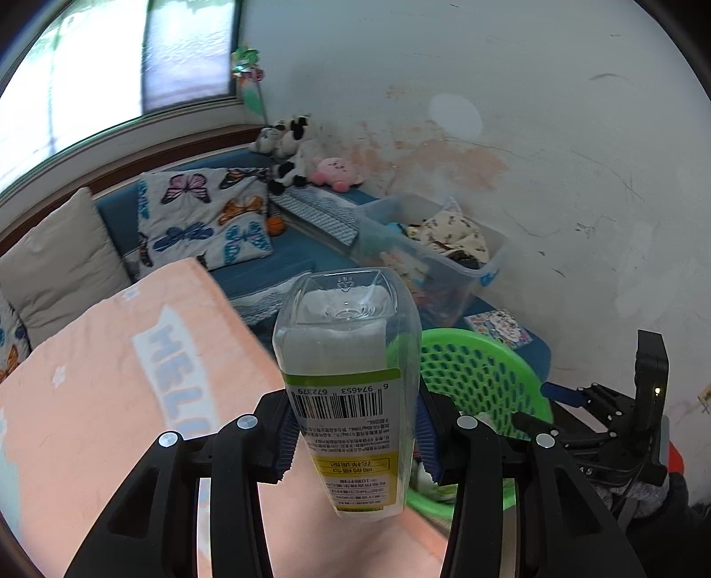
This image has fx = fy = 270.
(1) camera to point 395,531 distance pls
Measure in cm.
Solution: ~19.2 cm
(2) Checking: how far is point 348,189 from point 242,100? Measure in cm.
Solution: ~127.0 cm
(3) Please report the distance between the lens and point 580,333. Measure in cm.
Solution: ~69.7 cm
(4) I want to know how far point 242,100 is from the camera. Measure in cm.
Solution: ~143.0 cm
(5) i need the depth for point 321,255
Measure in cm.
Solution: ~105.4 cm
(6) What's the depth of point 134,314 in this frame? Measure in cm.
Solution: ~35.8 cm
